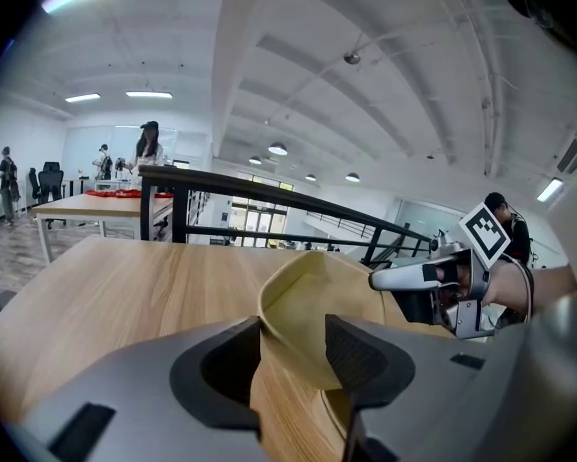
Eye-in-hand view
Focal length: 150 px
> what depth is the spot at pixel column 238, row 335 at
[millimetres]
Approximately 66 mm.
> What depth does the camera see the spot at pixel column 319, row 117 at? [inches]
Approximately 142.6 in.
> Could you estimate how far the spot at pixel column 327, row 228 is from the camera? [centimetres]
Approximately 681.8 cm.
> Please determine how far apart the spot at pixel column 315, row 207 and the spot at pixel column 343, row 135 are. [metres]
Approximately 4.690 m.
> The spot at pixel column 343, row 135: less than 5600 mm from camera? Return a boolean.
True
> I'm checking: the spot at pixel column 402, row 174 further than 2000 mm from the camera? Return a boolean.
True
